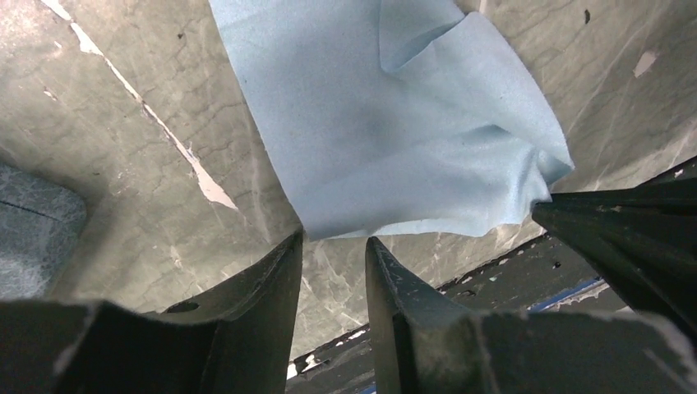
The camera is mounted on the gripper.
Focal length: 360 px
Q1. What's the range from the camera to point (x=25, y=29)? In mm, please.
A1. approx. 90 millimetres

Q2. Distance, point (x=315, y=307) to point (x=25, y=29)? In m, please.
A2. approx. 0.148 metres

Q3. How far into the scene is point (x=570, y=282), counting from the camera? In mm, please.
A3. approx. 222 millimetres

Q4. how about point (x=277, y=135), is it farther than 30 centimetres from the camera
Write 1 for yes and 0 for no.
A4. 0

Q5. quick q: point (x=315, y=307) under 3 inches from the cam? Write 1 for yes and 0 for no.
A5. 0

